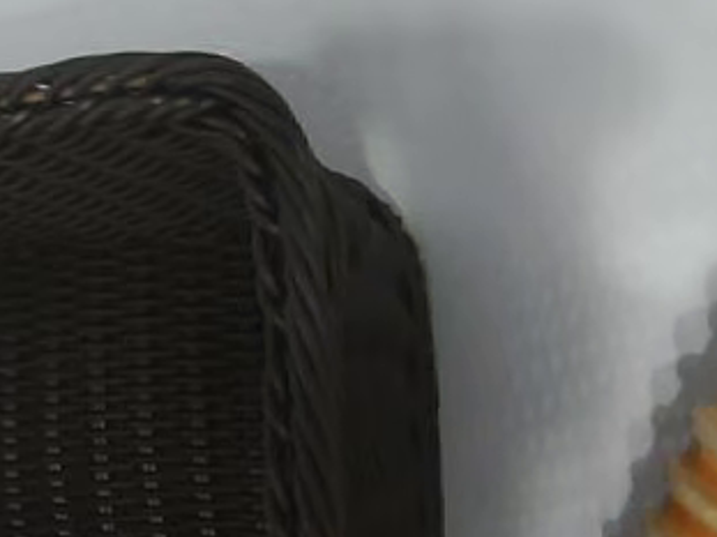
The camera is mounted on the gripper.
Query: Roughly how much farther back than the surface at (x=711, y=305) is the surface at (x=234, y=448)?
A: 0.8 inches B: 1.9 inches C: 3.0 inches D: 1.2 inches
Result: B
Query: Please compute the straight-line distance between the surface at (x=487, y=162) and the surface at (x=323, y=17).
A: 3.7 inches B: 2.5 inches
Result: B
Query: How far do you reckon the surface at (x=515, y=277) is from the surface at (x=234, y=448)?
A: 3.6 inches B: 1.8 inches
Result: A
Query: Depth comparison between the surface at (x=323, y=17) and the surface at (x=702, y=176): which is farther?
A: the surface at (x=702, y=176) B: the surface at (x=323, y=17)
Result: B
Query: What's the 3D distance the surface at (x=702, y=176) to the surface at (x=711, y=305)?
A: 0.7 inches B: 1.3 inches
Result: B
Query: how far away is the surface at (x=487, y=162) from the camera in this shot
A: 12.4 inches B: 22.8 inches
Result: A
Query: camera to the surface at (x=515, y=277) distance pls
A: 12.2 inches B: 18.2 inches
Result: A
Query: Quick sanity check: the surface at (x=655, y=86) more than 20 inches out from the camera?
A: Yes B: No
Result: B
